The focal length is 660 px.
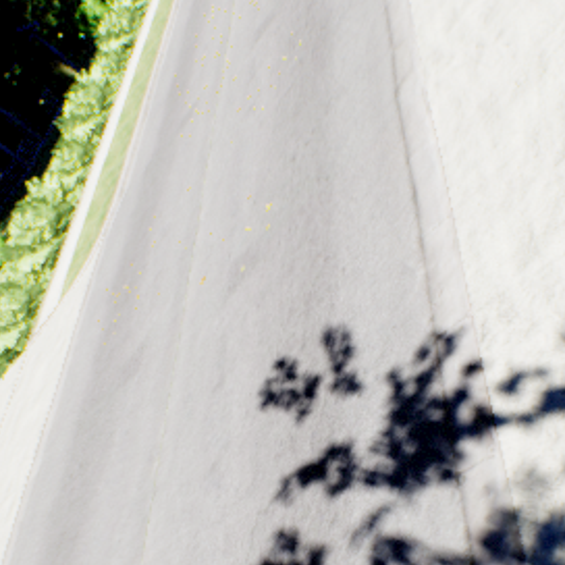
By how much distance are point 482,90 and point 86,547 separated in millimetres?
7354

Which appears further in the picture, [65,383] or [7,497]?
[65,383]

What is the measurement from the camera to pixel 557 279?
4894 millimetres

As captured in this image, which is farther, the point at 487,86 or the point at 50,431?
the point at 50,431

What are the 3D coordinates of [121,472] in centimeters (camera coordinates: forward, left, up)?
(903, 227, -270)

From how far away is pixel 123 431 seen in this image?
9.78 metres

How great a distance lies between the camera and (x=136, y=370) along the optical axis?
10.7 meters

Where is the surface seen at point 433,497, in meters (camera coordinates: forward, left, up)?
(4.59, -1.09, -1.57)

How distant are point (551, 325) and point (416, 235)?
2.18 metres

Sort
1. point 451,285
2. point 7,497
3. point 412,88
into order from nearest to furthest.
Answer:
1. point 451,285
2. point 412,88
3. point 7,497

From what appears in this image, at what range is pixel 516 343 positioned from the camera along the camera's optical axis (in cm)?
483

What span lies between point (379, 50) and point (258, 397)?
17.5 ft

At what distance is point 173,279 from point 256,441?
17.6ft

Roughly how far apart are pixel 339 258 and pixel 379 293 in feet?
3.64

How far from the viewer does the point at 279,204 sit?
32.1ft

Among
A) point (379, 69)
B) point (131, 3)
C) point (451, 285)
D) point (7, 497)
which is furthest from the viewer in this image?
point (131, 3)

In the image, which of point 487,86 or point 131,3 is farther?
point 131,3

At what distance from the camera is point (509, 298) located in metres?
5.16

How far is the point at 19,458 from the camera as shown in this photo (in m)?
13.1

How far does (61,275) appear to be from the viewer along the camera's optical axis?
62.3 feet

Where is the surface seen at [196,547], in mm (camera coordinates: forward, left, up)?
(6565, 909, -2783)

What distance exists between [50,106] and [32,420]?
156ft

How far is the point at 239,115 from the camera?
537 inches
